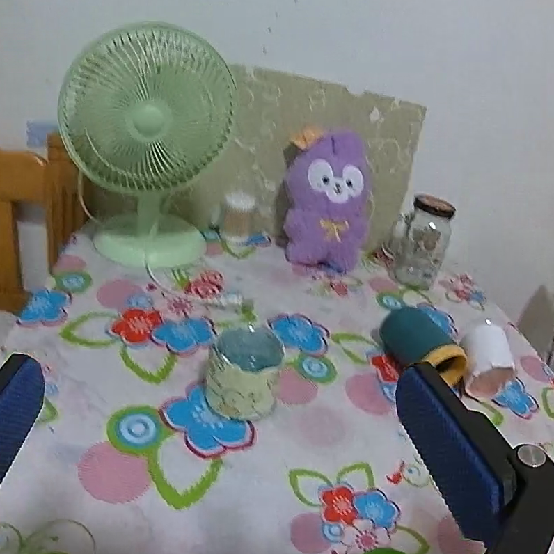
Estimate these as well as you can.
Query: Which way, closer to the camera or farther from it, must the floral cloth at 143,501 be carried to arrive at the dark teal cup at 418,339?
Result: Farther
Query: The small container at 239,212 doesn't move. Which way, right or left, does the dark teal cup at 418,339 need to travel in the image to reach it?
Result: Left
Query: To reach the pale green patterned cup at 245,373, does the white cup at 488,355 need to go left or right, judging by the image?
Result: Left
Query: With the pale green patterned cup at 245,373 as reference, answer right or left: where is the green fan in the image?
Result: Left
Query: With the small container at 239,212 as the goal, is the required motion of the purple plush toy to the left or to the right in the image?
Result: Left
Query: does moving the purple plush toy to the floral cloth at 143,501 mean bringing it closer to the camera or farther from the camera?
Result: Closer
